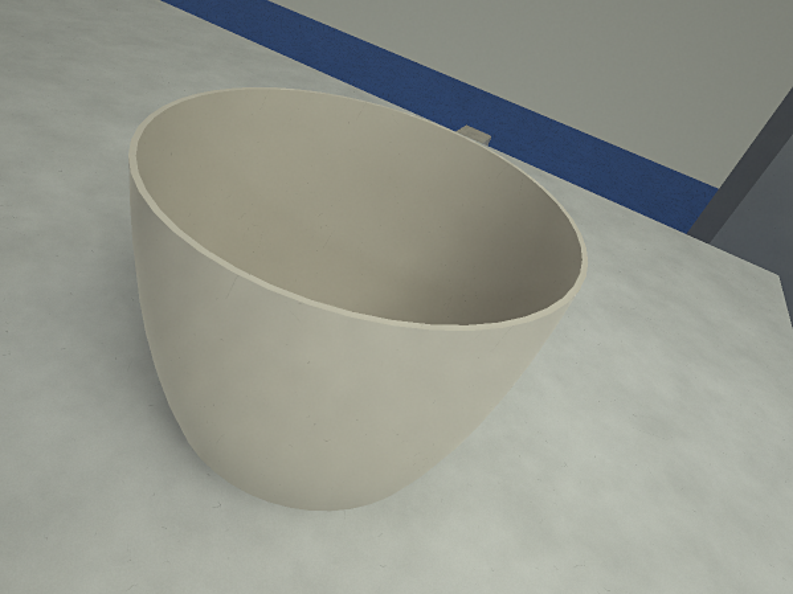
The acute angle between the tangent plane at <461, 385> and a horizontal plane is 88 degrees.
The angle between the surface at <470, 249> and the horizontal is 85 degrees.
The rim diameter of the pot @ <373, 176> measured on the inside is 229 mm.
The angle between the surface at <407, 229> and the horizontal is 83 degrees.
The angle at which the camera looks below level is 36 degrees.
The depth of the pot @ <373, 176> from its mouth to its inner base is 163 mm.
